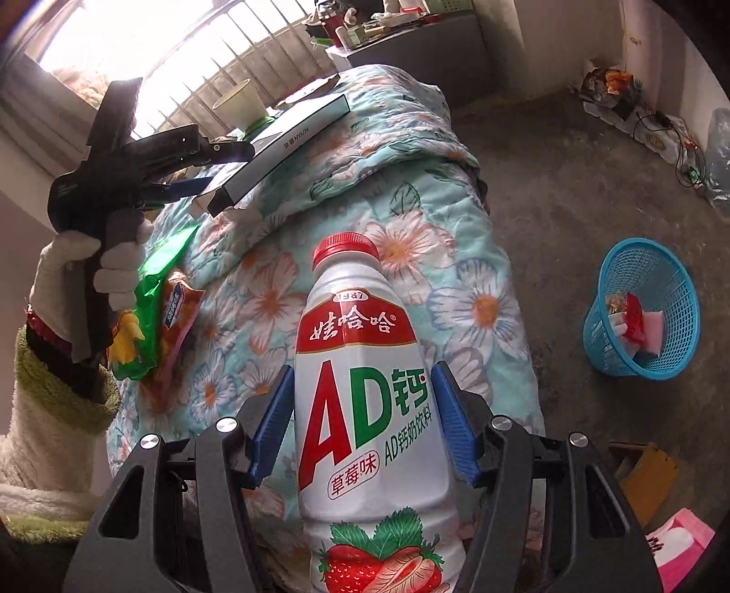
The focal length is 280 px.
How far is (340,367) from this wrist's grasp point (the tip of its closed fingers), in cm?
3.8

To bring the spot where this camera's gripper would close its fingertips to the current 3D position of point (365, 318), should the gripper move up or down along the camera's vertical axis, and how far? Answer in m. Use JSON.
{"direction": "up", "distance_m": 0.030}

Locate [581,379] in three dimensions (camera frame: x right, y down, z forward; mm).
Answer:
(478, 171, 461)

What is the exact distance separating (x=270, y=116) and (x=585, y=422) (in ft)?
2.77

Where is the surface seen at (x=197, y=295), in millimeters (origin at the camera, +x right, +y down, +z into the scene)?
(-156, -6, 236)

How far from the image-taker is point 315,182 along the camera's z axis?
8.89 inches

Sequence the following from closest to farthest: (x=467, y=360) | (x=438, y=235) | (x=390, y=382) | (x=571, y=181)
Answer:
(x=390, y=382), (x=467, y=360), (x=438, y=235), (x=571, y=181)

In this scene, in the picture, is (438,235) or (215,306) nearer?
(438,235)

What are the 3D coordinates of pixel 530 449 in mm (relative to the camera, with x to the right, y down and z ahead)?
(47, 42, 61)

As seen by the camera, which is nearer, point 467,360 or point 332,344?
point 332,344

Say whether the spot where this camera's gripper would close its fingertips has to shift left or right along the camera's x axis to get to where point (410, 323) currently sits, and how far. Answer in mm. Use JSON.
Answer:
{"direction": "right", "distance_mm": 19}

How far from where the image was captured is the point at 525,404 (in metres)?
0.12

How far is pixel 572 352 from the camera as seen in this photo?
490 mm

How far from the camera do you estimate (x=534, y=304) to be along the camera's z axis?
22.47 inches

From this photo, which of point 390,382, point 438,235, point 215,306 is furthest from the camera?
point 215,306

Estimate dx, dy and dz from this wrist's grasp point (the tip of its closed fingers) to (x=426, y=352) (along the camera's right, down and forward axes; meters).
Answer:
(0.032, -0.010, 0.013)

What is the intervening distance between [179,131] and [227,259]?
0.14m

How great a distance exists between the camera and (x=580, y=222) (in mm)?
575

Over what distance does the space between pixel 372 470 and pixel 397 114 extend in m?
0.29

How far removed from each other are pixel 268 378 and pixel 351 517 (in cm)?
13.1

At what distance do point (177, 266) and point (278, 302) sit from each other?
17.8 cm

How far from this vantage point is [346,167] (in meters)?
0.22

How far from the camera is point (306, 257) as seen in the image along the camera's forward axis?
0.683 feet

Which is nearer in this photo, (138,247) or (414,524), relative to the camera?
(414,524)

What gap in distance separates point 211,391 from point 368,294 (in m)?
0.18

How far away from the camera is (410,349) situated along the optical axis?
0.11 m

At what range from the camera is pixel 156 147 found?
0.13 meters
